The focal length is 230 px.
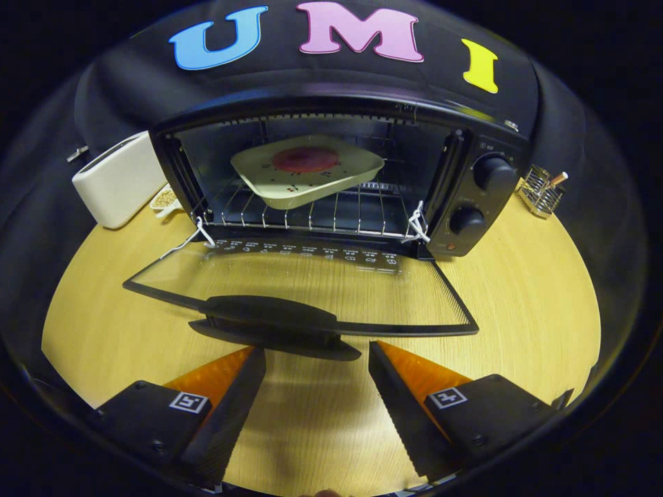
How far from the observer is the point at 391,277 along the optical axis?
0.772 ft

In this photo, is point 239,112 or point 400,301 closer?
point 239,112

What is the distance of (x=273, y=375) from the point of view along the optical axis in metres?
0.168

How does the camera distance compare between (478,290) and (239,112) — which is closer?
(239,112)

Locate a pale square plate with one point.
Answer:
(306, 172)

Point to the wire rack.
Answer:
(306, 214)

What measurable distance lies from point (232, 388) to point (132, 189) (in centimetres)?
43.5

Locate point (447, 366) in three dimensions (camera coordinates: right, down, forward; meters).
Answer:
(0.119, 0.131, 0.174)

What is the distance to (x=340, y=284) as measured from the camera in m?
0.228

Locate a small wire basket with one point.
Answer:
[541, 190]

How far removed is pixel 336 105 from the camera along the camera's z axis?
0.413 ft

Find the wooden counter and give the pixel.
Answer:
(527,290)

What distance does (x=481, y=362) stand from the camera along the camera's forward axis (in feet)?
0.560

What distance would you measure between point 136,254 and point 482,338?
48.5 cm

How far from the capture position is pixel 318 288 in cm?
22.2

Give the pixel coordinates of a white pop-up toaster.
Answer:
[118, 181]

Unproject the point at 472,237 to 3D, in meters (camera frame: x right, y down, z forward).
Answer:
(0.145, -0.015, 0.201)

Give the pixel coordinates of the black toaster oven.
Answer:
[341,172]

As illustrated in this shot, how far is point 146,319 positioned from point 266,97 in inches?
11.51

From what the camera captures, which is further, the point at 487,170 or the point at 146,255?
the point at 146,255

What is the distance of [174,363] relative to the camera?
16.0 centimetres

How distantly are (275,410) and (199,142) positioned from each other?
0.295 metres

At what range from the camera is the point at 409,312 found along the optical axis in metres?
0.209
